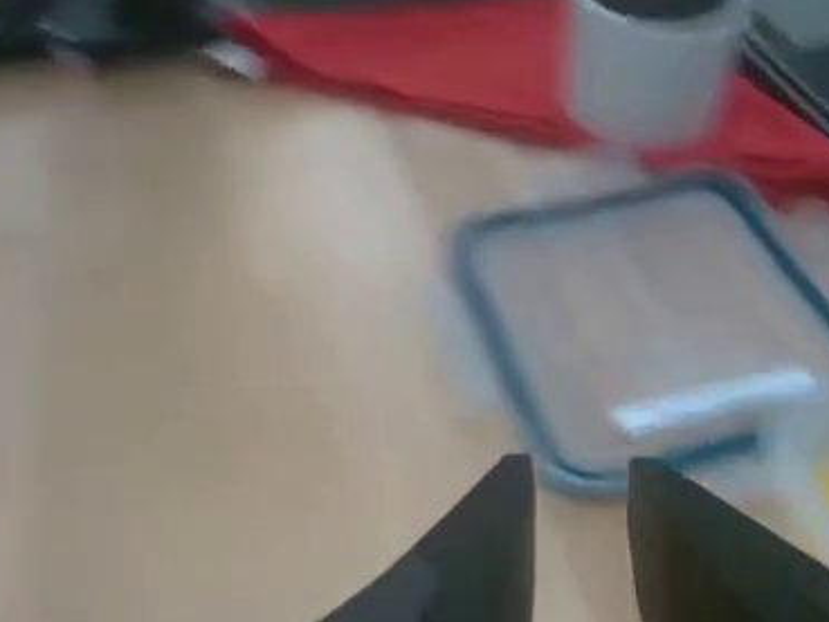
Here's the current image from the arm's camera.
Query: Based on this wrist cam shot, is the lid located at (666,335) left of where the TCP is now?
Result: nope
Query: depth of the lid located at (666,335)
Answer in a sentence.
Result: I'd estimate 34.5 cm.
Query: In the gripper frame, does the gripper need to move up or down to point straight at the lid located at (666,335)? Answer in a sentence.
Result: It's down in the gripper's frame.
